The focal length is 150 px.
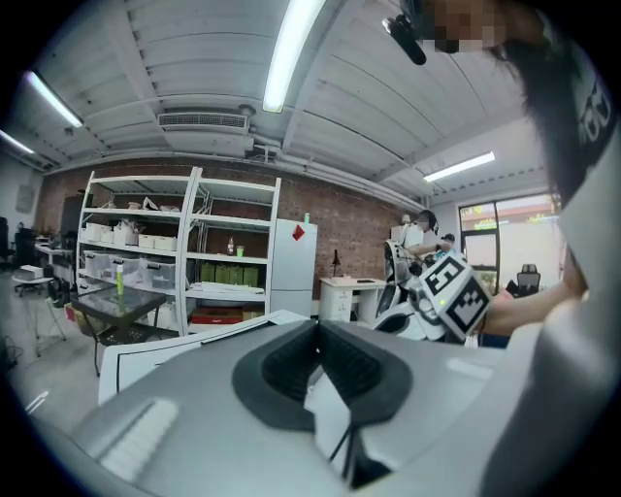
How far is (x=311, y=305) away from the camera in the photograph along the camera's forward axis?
8.138 ft

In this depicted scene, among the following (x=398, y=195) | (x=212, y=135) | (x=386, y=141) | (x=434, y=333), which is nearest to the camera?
(x=434, y=333)

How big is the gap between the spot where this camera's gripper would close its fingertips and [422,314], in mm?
157

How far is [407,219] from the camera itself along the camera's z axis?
3202 millimetres

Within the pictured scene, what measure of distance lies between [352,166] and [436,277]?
3.022m

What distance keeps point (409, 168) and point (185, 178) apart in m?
3.302

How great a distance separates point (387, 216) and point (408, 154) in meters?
1.528

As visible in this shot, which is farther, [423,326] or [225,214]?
[225,214]

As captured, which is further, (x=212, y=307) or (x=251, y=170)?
(x=251, y=170)

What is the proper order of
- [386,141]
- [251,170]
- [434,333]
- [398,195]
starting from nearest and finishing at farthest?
[434,333], [386,141], [251,170], [398,195]

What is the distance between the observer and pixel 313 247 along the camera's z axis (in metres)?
1.864

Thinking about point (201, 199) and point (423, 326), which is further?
point (201, 199)

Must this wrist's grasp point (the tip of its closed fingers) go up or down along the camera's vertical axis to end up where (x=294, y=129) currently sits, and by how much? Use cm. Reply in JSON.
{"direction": "up", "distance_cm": 161.1}

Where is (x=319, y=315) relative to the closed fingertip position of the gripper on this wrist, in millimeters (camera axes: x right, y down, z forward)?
(88, 1129, 2302)

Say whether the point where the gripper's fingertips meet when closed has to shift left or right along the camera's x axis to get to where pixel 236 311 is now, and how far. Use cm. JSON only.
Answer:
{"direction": "left", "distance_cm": 107.5}

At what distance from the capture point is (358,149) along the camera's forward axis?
2146 millimetres

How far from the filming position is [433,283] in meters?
0.167

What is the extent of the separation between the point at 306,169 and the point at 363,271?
2.263 metres

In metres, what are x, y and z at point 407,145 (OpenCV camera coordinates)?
(1.472, -1.639, 1.809)

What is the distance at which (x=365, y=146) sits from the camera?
202.8 cm

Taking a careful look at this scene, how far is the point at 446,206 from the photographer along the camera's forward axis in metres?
3.016

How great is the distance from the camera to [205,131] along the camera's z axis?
137.9cm

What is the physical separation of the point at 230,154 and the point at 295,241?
70.73 inches

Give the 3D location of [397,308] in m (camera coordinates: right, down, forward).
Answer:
(0.141, 0.102, 0.219)

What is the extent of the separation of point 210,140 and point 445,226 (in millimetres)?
5262

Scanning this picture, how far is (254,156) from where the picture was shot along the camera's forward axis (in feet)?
6.911

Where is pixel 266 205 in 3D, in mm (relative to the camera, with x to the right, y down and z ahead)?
(-761, -684, 2218)
